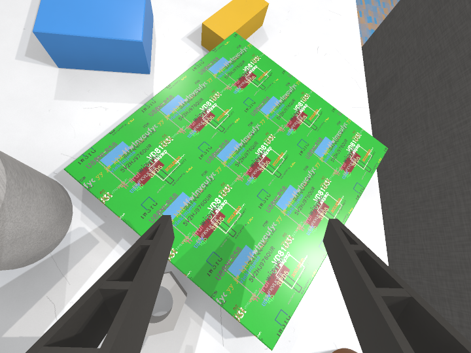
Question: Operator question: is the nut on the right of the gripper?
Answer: no

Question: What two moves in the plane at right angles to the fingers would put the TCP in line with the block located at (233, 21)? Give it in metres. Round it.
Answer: left by 0.01 m; up by 0.11 m

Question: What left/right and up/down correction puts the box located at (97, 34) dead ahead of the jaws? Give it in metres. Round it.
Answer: left by 0.13 m; up by 0.10 m

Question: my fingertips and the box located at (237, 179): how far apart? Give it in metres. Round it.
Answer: 0.07 m

